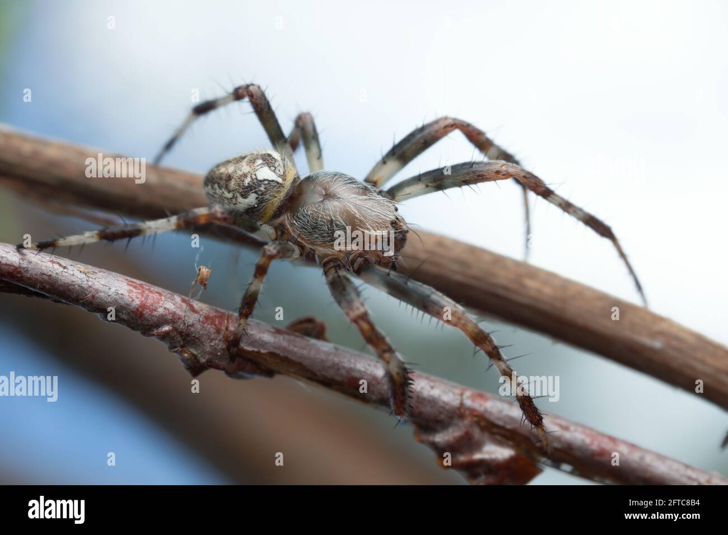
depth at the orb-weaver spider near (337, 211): 1.3 in.
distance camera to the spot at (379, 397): 1.2 in.
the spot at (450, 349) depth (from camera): 1.6 in.
